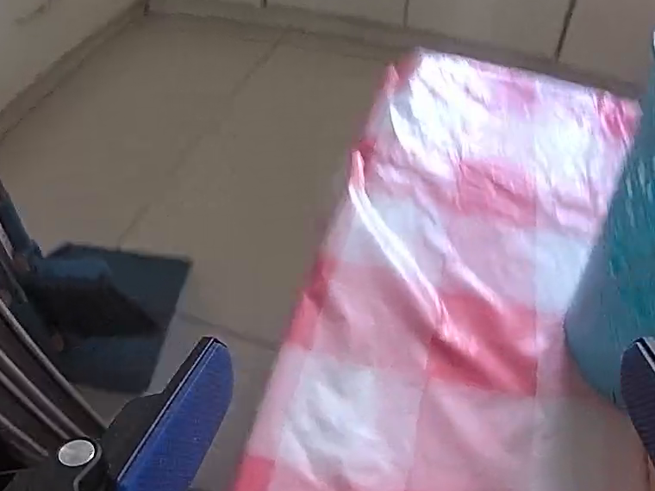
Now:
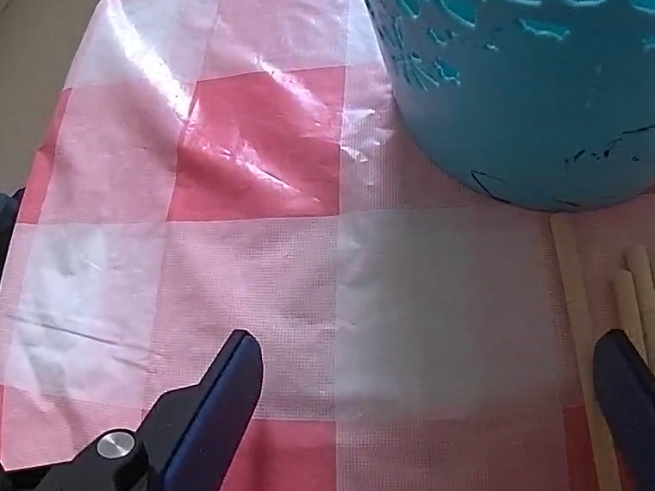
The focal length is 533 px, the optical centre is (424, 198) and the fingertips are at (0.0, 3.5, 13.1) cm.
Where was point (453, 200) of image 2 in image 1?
[595, 400]
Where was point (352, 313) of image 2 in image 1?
[541, 452]
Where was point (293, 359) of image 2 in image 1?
[506, 473]
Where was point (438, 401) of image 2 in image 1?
out of view
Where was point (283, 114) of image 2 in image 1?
[499, 328]
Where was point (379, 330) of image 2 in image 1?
[555, 464]
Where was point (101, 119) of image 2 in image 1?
[367, 292]
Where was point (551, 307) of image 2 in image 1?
[641, 466]
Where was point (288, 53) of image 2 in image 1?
[499, 287]
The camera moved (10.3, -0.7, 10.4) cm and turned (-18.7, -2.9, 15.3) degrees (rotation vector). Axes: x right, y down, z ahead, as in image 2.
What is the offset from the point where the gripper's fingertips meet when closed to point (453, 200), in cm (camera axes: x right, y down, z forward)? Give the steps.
Match in image 1: (595, 400)
Lens distortion: too large to triangulate
Depth ≈ 14.8 cm
Right of the camera = (x - centre x) * depth / focal length = (453 - 424) * 14.8 / 533 = 0.8 cm
Down from the camera = (y - centre y) * depth / focal length = (200 - 198) * 14.8 / 533 = 0.1 cm
From the fingertips = (right, down, depth) - fingertips = (0.8, 0.1, 14.8) - (0.0, 3.5, 13.1) = (0.8, -3.4, 1.7) cm
Between the fingers? no
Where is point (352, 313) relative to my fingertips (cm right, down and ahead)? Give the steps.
Match in image 1: (541, 452)
Lens distortion: too large to triangulate
Depth ≈ 13.4 cm
Right of the camera = (x - centre x) * depth / focal length = (352 - 424) * 13.4 / 533 = -1.8 cm
Down from the camera = (y - centre y) * depth / focal length = (313 - 198) * 13.4 / 533 = 2.9 cm
From the fingertips = (right, down, depth) - fingertips = (-1.8, 2.9, 13.4) - (0.0, 3.5, 13.1) = (-1.8, -0.6, 0.3) cm
Between the fingers? yes
